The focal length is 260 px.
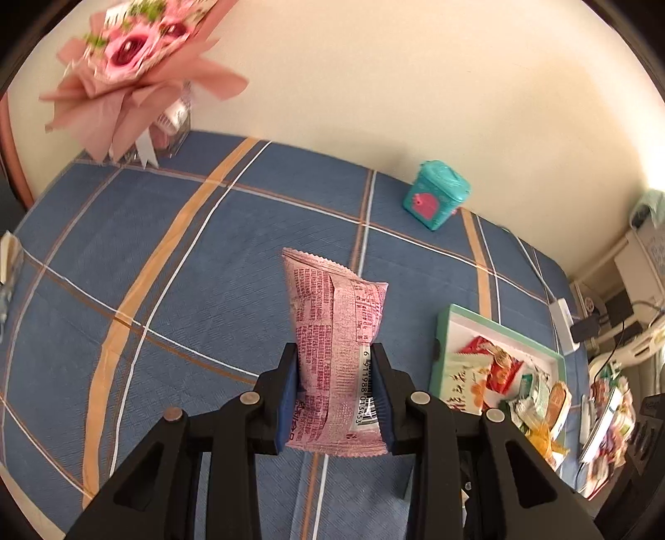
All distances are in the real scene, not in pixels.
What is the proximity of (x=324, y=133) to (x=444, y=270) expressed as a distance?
0.307 meters

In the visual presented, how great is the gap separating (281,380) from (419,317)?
244 millimetres

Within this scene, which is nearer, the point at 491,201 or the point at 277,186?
the point at 277,186

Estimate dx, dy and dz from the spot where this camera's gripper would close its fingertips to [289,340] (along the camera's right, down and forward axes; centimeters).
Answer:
(-4.1, 1.9, 11.5)

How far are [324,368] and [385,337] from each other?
0.579ft

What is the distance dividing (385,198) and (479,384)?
309 mm

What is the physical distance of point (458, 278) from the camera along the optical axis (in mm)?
345

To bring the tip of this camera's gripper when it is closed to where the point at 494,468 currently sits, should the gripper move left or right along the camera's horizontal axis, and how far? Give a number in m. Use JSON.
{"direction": "right", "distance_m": 0.043}

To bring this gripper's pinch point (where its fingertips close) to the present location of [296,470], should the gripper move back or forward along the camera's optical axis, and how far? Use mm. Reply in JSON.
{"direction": "forward", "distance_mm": 53}

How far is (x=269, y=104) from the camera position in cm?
35.3

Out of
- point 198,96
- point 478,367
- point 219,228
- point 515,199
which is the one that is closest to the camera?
point 478,367

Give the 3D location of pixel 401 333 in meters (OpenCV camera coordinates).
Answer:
(0.079, 0.054, 0.279)

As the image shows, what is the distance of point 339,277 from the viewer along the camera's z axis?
0.408 feet

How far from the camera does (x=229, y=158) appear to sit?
0.361m

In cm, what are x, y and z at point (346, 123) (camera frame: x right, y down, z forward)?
(2.5, -27.7, 37.3)

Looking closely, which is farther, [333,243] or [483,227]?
[483,227]

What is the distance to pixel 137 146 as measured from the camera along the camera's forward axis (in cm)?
25.7

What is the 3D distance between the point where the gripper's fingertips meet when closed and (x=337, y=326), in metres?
0.024

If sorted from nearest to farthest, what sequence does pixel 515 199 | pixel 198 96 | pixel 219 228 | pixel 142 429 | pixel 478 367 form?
1. pixel 142 429
2. pixel 478 367
3. pixel 219 228
4. pixel 198 96
5. pixel 515 199

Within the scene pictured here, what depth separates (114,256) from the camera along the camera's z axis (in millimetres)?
229

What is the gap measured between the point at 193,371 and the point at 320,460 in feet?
0.467

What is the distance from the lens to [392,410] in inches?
2.91

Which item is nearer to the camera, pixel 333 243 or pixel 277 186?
pixel 333 243

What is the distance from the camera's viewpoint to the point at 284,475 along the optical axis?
0.583 feet

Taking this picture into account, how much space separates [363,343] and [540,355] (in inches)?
15.71

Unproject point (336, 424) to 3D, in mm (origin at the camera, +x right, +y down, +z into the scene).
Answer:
(2, 60, 99)

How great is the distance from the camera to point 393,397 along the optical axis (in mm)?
80
